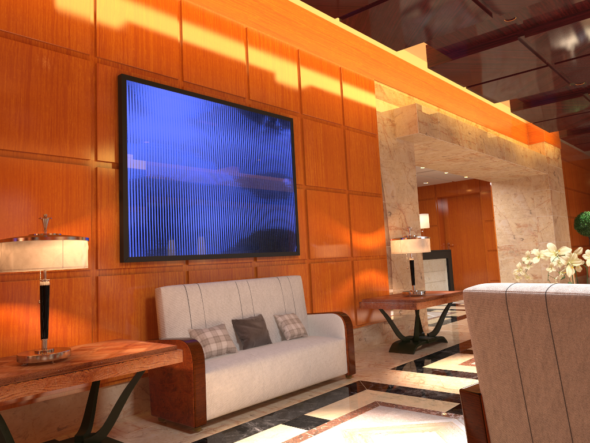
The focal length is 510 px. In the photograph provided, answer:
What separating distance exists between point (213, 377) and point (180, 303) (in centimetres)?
66

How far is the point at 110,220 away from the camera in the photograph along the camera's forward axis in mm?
3800

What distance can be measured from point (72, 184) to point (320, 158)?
2897 mm

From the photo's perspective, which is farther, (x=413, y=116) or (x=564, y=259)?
(x=413, y=116)

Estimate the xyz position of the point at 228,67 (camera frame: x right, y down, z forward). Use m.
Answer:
(-0.64, -1.28, 4.89)

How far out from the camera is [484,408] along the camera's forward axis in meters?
1.85

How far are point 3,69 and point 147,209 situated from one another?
4.45 feet

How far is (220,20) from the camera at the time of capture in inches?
192

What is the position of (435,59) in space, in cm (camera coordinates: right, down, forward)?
(166, -168, 605)

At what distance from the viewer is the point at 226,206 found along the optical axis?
15.1ft

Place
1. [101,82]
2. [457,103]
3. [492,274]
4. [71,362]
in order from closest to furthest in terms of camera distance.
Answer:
[71,362] → [101,82] → [457,103] → [492,274]

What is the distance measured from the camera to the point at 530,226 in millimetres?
11837

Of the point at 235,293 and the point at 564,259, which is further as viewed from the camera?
the point at 235,293

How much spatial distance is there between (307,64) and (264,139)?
129cm

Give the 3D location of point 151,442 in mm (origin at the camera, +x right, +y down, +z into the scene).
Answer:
(-900, 1507, 3195)

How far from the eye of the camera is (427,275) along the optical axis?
10851 mm

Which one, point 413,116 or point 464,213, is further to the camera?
point 464,213

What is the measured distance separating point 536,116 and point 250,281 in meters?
6.48

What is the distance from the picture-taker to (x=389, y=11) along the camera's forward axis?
4.64 m

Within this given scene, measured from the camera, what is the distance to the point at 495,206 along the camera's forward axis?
40.6 feet

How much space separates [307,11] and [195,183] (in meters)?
2.82

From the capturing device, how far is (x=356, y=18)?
475 centimetres

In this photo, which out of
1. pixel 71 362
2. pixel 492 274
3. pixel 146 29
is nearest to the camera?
pixel 71 362
